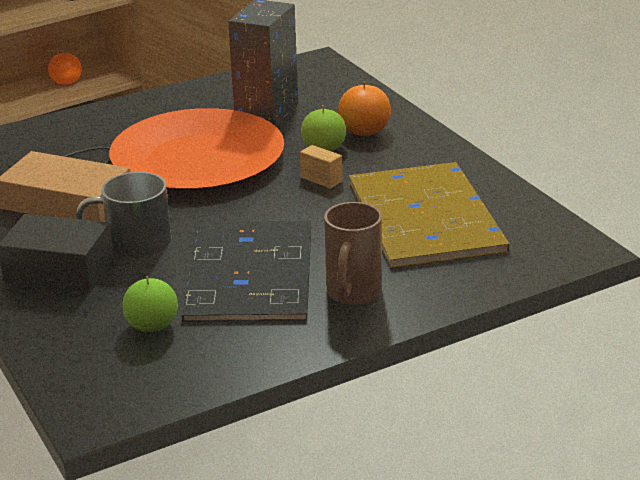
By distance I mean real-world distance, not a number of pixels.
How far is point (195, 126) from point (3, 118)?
3.188ft

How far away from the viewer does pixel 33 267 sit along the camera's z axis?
1641mm

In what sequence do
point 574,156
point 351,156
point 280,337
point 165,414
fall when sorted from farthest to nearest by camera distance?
point 574,156 → point 351,156 → point 280,337 → point 165,414

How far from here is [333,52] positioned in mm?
2270

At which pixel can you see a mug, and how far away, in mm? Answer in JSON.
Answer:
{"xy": [353, 252], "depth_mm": 1564}

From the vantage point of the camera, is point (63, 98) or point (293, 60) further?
point (63, 98)

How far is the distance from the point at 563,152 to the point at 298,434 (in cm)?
151.4

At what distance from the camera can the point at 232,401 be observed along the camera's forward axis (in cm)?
144.5

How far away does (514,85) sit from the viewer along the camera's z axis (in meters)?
4.377

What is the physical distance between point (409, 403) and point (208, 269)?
1.364 m

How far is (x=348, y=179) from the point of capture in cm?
187.6

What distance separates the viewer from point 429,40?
186.00 inches

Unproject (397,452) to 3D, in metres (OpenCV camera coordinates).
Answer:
(0.165, 0.453, 2.798)

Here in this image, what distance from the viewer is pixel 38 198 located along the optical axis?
1791 millimetres

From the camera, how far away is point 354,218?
161.6cm

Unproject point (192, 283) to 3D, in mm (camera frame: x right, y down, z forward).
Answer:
(-159, 54, 1634)

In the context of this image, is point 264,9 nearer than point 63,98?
Yes

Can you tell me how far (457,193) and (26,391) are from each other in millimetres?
661
